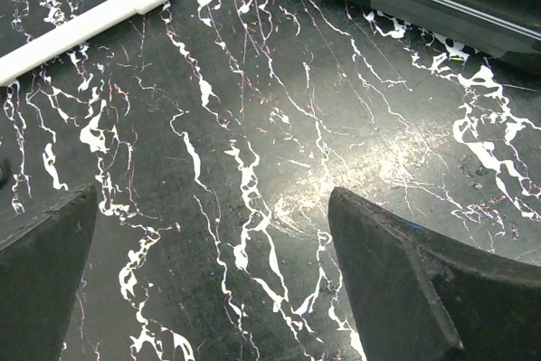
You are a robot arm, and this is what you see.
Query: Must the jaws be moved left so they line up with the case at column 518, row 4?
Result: no
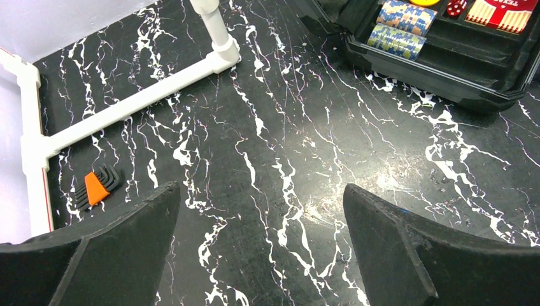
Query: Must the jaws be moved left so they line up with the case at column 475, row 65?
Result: no
